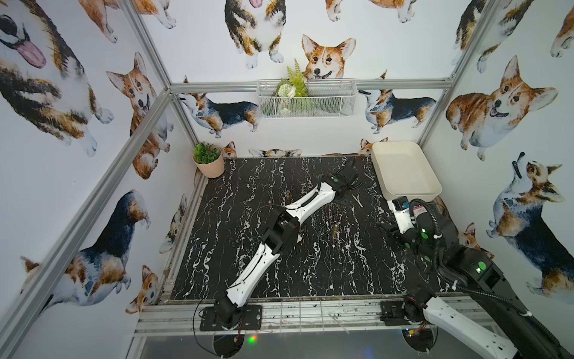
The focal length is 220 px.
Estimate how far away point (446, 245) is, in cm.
47.5
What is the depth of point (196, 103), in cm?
101.6
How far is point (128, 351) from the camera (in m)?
0.700
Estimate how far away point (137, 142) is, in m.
0.717
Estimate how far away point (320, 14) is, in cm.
77.3
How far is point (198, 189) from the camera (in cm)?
114.3
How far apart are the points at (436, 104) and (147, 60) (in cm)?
122.0
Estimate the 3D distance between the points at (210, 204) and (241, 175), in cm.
21.0
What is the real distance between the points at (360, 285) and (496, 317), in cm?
43.0
